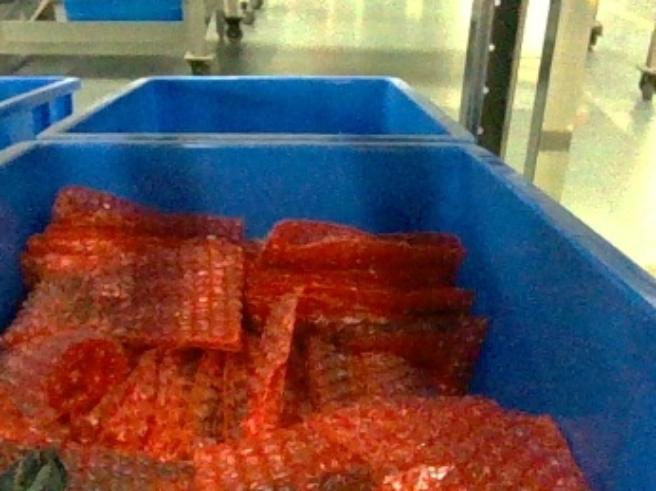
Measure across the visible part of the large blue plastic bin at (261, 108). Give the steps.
Real size ≈ 35.4 cm
Opposite edges: (92, 107), (440, 110)
Apparent size = √((440 - 92)² + (110 - 107)²) = 348 px
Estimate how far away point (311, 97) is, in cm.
99.8
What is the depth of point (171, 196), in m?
0.59
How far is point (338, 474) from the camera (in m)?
0.31
